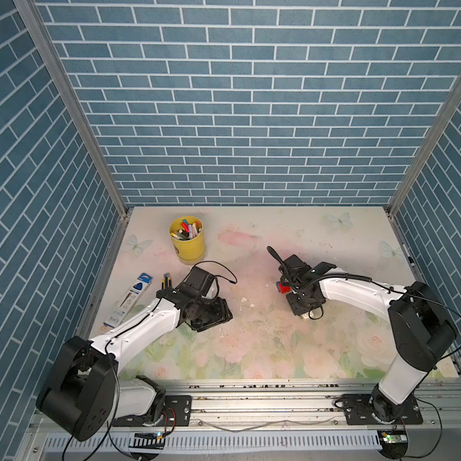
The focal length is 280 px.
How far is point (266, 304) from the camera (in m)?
0.957
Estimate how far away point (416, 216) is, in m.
1.118
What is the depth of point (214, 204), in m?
1.250
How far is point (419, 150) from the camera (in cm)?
104.3
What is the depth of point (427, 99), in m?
0.909
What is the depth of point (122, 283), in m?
1.007
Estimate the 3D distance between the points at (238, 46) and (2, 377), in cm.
101.6
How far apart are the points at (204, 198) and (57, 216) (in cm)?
55.8
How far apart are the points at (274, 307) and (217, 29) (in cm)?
83.2
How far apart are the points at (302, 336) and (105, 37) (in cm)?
103.1
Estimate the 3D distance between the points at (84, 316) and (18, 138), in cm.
58.9
